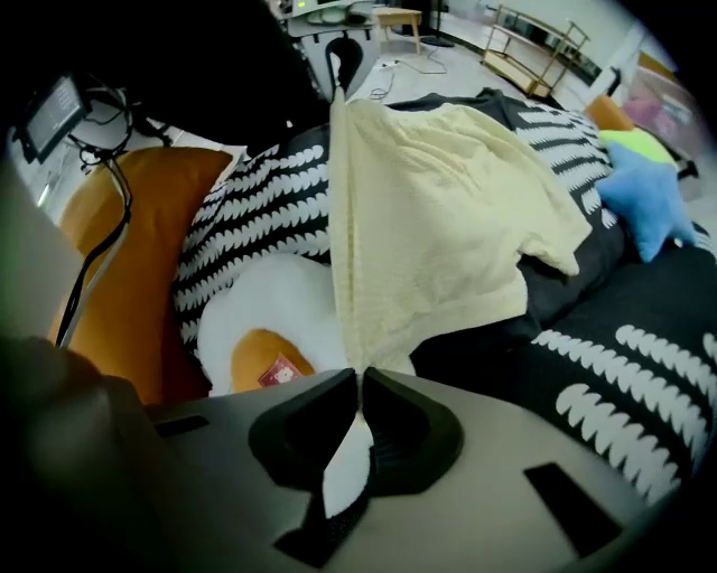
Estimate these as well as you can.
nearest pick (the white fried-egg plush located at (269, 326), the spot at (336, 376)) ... The spot at (336, 376).
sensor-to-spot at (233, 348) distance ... 19.1 centimeters.
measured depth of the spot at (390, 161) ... 21.1 centimeters.
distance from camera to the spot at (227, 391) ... 17.3 centimeters.
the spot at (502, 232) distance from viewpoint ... 18.9 centimeters.
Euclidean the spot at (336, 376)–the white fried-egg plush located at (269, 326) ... 13.4 centimeters.
